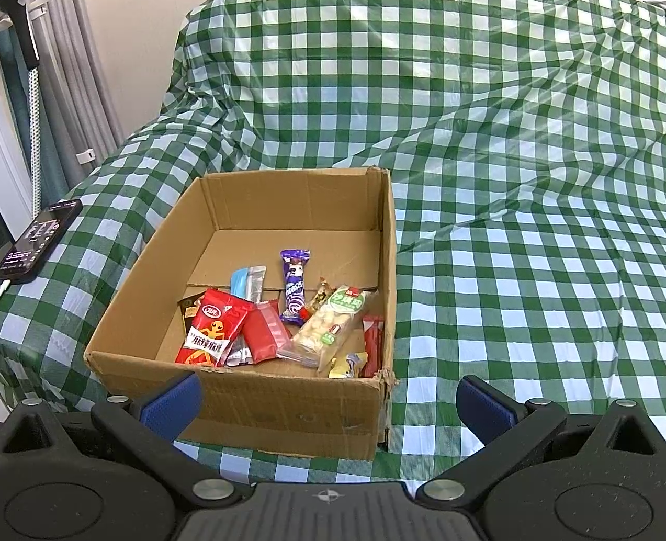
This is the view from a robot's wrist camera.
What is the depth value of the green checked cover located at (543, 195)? 625 millimeters
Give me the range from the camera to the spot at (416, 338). 448 millimeters
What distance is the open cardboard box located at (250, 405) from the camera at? 307 millimeters
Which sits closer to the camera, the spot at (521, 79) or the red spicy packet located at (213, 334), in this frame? the red spicy packet located at (213, 334)
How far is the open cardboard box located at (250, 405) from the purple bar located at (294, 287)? 182 millimeters
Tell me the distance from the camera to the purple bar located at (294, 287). 462 millimeters
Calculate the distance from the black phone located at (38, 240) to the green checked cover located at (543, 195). 785 millimeters
